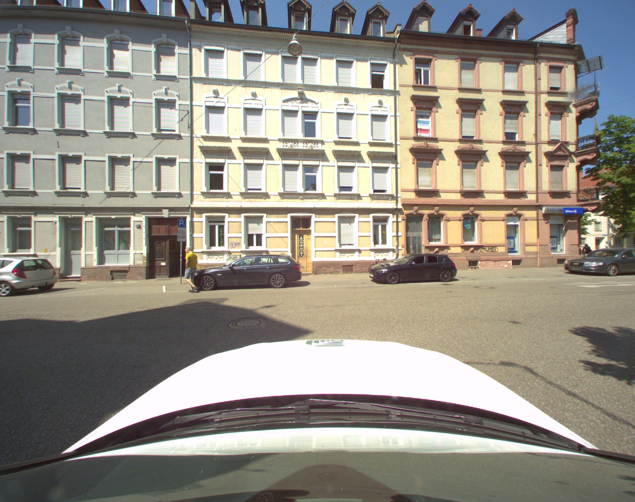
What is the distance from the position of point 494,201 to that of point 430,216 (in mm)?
4770

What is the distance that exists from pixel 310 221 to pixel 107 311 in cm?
1329

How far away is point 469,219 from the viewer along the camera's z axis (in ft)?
55.8

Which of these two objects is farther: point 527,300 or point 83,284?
point 83,284

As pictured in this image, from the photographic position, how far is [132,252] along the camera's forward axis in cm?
1430

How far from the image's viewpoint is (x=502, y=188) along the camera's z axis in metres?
17.0

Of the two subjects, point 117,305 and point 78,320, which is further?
point 117,305

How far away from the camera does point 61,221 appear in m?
14.0

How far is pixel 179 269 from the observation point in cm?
1876

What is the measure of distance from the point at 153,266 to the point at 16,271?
5.36 meters

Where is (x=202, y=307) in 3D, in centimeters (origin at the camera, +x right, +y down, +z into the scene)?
(-329, 159, 656)

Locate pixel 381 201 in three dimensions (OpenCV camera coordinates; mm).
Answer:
(4017, -3225, 16062)

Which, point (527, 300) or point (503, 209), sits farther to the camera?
point (503, 209)

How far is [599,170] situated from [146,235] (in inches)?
1394

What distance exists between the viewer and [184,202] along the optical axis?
48.1ft

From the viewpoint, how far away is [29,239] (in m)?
14.3

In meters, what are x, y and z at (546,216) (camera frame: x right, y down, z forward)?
(16.18, -2.34, 17.14)

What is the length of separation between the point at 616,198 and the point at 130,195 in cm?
3514

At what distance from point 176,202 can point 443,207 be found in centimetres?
1753

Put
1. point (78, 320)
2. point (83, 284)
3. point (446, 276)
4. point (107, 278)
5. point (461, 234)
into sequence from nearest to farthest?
point (78, 320)
point (446, 276)
point (83, 284)
point (107, 278)
point (461, 234)

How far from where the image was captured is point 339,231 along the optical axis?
16.0 meters

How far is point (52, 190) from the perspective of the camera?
45.5 feet

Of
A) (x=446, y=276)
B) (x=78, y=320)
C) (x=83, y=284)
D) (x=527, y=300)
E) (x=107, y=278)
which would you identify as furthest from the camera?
(x=107, y=278)
